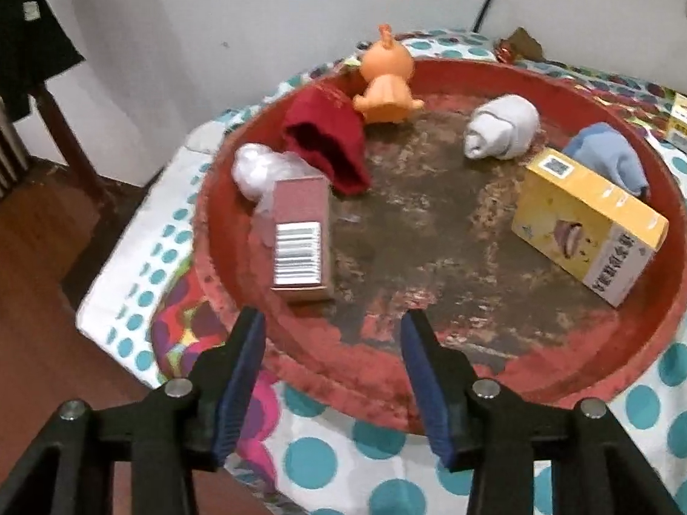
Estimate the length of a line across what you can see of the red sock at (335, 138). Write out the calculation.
Actual size: about 6.9 cm
Endpoints: (292, 99), (366, 166)
Apparent size = sqrt((366 - 292)^2 + (166 - 99)^2) = 100 px
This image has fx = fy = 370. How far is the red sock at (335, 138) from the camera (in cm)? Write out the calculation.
Depth = focal length * actual size / apparent size = 370 * 6.9 / 100 = 25.5 cm
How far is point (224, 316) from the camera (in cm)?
15.9
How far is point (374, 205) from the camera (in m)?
0.25
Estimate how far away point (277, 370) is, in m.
0.14
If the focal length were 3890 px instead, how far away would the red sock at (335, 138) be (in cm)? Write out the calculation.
Depth = focal length * actual size / apparent size = 3890 * 6.9 / 100 = 268.4 cm
